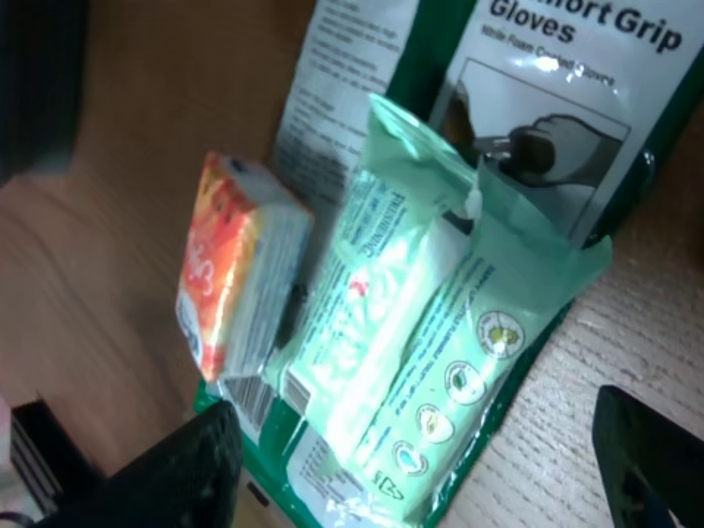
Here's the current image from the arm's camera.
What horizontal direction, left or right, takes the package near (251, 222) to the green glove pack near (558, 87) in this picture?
Right.

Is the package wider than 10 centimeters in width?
No.

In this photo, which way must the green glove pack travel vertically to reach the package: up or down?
Down.

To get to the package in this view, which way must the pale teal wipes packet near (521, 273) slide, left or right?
Left.

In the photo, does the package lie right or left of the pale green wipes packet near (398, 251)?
Left.

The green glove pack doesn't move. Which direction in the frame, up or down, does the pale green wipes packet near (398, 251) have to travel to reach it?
Up.

